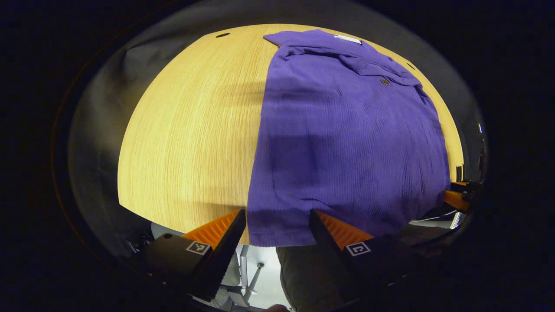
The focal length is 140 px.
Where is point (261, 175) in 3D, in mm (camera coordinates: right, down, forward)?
(-17, 19, 148)

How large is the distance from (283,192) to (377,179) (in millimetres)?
120

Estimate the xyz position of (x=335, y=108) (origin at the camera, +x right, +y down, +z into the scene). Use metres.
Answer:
(0.076, -0.077, 0.159)

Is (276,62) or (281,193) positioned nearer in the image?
(281,193)

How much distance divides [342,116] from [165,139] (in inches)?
10.28

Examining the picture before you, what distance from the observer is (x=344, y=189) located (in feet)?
0.460

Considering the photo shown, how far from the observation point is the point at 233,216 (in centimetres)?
12.4

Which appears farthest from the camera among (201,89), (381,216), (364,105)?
(201,89)

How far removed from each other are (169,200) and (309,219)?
0.188m

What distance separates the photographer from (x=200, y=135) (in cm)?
16.3

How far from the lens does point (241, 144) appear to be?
6.25 inches

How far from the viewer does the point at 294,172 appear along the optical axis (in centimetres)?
14.8

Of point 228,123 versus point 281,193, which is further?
point 228,123

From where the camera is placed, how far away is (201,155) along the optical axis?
15.7cm

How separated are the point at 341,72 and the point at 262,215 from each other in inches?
11.01

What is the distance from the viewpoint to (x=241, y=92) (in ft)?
0.582

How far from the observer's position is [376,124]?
0.501 ft

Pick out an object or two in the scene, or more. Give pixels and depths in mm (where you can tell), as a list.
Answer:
- purple garment [347,138]: 151 mm
- white label [347,39]
- wooden table [195,130]: 165 mm
